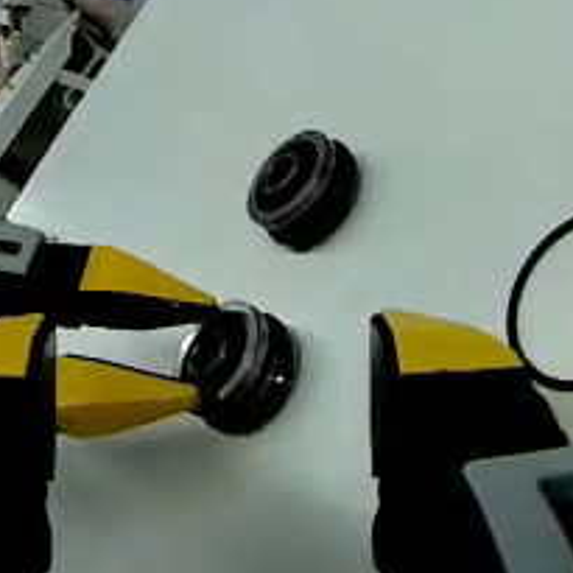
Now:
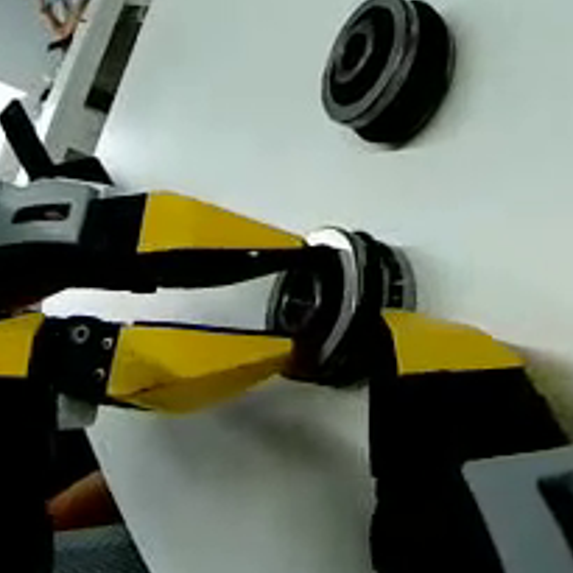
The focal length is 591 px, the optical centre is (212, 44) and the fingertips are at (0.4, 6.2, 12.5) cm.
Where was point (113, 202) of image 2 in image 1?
[59, 248]
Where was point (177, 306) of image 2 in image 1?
[98, 343]
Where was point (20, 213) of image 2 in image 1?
out of view
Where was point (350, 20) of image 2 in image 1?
[282, 147]
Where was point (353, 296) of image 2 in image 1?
[251, 355]
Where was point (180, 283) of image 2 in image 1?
[105, 323]
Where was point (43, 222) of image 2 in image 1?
out of view
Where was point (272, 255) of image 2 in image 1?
[191, 309]
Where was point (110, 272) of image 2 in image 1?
[53, 311]
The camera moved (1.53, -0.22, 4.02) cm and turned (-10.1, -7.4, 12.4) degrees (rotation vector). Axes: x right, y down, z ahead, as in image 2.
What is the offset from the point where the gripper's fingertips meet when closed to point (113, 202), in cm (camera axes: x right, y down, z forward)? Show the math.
Match in image 1: (59, 248)
Lens distortion: significant, but it mostly cancels in the depth
Corrected for the turn = (59, 248) rotated by (10.1, 7.4, -12.4) degrees = (176, 153)
Shift in x = 176 - 113 = 63 px
Pixels from centre = 176 - 212 = -36 px
Depth = (focal length × move right - pixels from centre × move ahead) / shift = (591 × 1.53 - (-36) × 4.02) / 63 = (904.23 - (-144.72)) / 63 = 1048.95 / 63 = 16.7 cm
Right of the camera ≈ -2.9 cm
Down from the camera ≈ 4.6 cm
From the fingertips = (right, down, depth) - fingertips = (-2.9, 4.6, 16.7) - (0.4, 6.2, 12.5) = (-3.3, -1.6, 4.2) cm
Between the fingers? no
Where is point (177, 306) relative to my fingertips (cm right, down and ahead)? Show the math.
Match in image 1: (98, 343)
Lens distortion: too large to triangulate
Depth ≈ 26.3 cm
Right of the camera ≈ -1.7 cm
Down from the camera ≈ 12.5 cm
From the fingertips = (right, down, depth) - fingertips = (-1.7, 12.5, 26.3) - (0.4, 6.2, 12.5) = (-2.1, 6.3, 13.8) cm
Between the fingers? no
